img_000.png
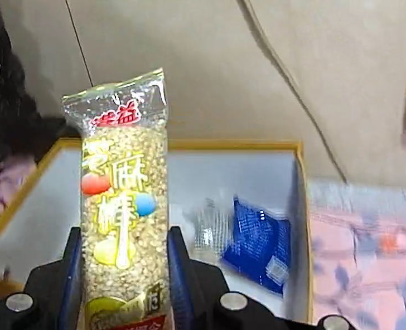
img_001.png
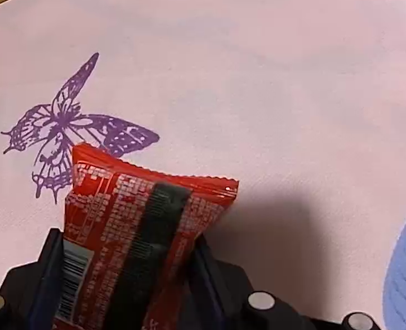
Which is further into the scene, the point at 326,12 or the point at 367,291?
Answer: the point at 326,12
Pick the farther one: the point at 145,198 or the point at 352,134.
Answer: the point at 352,134
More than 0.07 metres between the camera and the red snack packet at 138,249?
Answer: yes
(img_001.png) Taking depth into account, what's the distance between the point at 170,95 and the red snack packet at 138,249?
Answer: 0.077 metres
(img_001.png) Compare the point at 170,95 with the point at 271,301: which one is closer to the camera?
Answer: the point at 271,301
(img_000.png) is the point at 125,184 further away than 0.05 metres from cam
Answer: yes
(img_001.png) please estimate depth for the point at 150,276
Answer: 0.099 metres
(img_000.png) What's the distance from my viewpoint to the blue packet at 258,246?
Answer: 0.370 metres
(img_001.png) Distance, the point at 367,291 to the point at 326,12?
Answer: 0.132 metres
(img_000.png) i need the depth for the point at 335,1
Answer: 0.343 metres
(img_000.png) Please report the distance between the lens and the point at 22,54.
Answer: 0.516 metres
